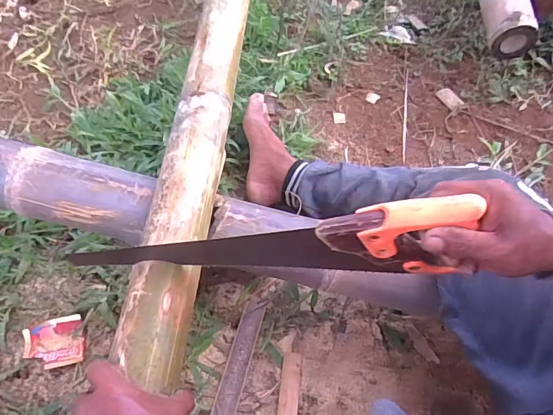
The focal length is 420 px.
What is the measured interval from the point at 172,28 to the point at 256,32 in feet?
0.784

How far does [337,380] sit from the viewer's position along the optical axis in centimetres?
62.2

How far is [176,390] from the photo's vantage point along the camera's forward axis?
1.402ft

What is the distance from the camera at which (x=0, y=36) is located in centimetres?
115.0

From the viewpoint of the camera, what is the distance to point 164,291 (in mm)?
458

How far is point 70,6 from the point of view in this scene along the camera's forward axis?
3.935ft

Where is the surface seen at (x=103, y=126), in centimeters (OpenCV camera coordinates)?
(-35.0, -16.2, 89.3)

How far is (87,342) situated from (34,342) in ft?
0.260

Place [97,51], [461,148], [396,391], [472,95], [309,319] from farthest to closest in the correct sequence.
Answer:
[97,51] > [472,95] > [461,148] > [309,319] > [396,391]

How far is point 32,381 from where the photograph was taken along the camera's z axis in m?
0.637

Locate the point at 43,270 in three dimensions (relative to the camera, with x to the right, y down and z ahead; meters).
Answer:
(-0.400, 0.110, 0.739)

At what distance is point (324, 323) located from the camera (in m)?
0.677

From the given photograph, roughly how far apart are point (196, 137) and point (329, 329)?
0.362 m

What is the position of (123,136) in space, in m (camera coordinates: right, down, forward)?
(-0.308, -0.140, 0.882)

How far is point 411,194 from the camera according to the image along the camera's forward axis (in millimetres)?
597

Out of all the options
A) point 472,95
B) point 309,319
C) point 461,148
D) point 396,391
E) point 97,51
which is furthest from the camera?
point 97,51

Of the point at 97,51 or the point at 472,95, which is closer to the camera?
the point at 472,95

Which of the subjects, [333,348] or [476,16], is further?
[476,16]

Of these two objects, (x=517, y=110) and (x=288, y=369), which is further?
(x=517, y=110)

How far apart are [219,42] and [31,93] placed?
0.593 metres

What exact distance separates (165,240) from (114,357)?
137 millimetres

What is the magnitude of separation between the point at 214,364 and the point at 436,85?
2.626 ft

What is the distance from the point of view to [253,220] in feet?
1.865
